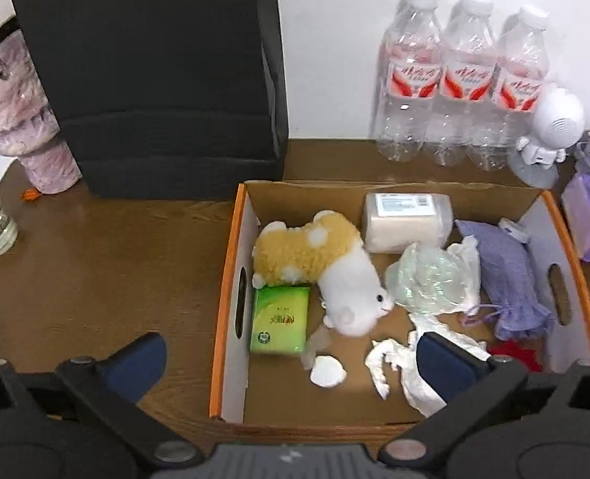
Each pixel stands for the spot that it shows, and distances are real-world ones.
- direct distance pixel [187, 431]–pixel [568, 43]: 588 mm.
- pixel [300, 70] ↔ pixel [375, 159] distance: 147 mm.
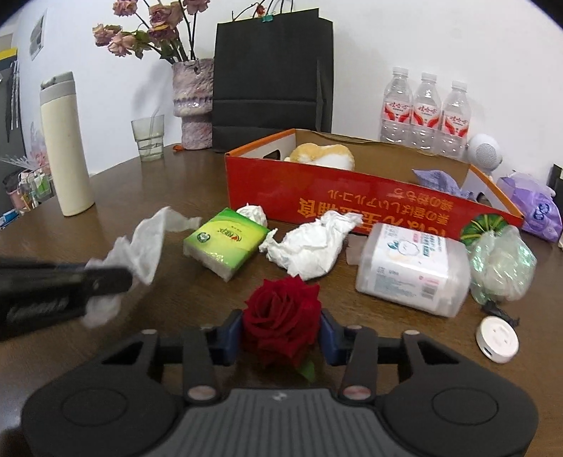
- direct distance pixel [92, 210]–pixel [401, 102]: 577 mm.
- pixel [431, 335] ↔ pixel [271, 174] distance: 204 mm.
